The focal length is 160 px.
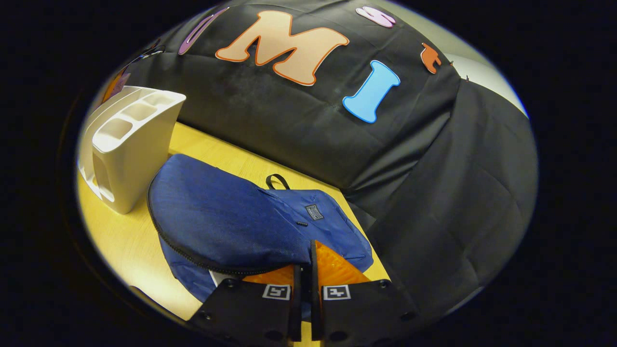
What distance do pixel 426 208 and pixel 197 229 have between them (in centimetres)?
97.5

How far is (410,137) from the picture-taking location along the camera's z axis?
2.137 ft

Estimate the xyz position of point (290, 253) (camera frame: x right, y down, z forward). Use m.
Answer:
(-0.015, 0.066, 0.104)

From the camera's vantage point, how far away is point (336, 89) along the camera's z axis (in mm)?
456

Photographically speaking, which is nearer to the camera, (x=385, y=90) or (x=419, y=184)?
(x=385, y=90)

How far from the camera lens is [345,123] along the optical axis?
0.543 metres

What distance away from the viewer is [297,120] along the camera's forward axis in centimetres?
51.0

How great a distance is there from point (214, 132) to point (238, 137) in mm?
108

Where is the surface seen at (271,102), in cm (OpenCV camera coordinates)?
(-13.1, -29.1, 45.6)

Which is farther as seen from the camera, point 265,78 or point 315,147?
point 315,147

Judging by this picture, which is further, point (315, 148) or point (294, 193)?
point (315, 148)

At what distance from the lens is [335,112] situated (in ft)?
1.675

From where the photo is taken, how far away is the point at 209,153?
16.33 inches

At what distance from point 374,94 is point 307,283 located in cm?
66.0

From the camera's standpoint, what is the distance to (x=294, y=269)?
8.8 centimetres

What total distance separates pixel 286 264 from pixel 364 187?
2.353 feet

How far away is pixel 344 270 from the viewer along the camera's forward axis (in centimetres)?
8.8

